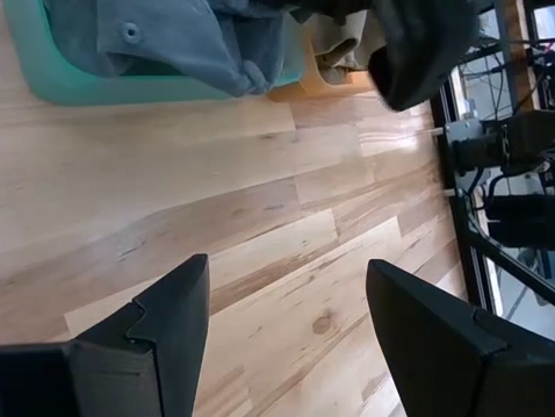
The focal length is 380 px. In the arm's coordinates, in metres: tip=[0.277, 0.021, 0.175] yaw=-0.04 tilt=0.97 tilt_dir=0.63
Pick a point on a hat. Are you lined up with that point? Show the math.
Hat: pixel (173, 42)
Where the gripper would land, going straight down: (67, 280)
Gap right in the image ≈ 0.000 m
Gap up in the image ≈ 0.111 m
Image right, in the arm's axes = (cos(yaw), sin(yaw)) = (cos(-0.04), sin(-0.04)) = (0.999, -0.040)
Image up, in the arm's axes = (-sin(yaw), cos(yaw)) = (0.040, 0.999)
Move = gap right * image right + gap up * image up = 0.000 * (0.999, -0.040) + 0.111 * (0.040, 0.999) = (0.004, 0.111) m
Target = tip + move = (0.277, 0.021) + (0.004, 0.111) = (0.281, 0.132) m
Distance to move = sqrt(0.004^2 + 0.111^2) = 0.111 m
Lined up (within 0.02 m)? 0.111 >= 0.02, so no
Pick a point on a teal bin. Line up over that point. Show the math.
Teal bin: pixel (69, 80)
Where the gripper would land, going straight down: (67, 280)
Gap right in the image ≈ -0.030 m
Gap up in the image ≈ 0.096 m
Image right, in the arm's axes = (cos(yaw), sin(yaw)) = (cos(-0.04), sin(-0.04)) = (0.999, -0.040)
Image up, in the arm's axes = (-sin(yaw), cos(yaw)) = (0.040, 0.999)
Move = gap right * image right + gap up * image up = -0.030 * (0.999, -0.040) + 0.096 * (0.040, 0.999) = (-0.026, 0.097) m
Target = tip + move = (0.277, 0.021) + (-0.026, 0.097) = (0.251, 0.118) m
Distance to move = sqrt((-0.026)^2 + 0.097^2) = 0.100 m
Lined up already (within 0.02 m)? 0.100 >= 0.02, so no
